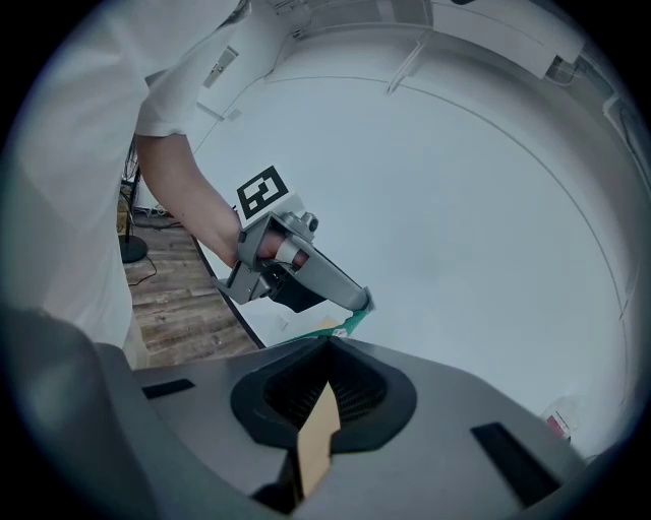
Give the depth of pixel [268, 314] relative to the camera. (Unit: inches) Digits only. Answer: 39.9
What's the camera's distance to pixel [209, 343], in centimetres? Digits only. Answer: 82.7
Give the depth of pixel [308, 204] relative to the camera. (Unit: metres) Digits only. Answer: 0.875
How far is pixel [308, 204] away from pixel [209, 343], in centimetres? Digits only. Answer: 115.0
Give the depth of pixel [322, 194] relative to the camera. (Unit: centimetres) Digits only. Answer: 83.7
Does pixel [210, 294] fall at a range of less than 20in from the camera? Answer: no
